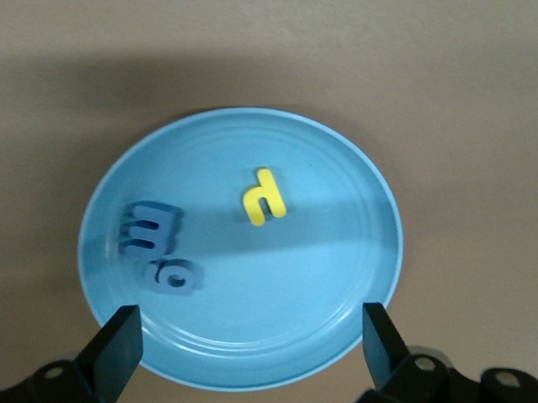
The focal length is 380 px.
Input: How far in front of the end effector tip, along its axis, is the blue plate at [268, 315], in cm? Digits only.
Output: 9.8
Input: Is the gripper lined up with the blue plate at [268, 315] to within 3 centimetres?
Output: Nope
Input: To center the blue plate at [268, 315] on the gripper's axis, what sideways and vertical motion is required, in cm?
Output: right 0.5; down 5.4
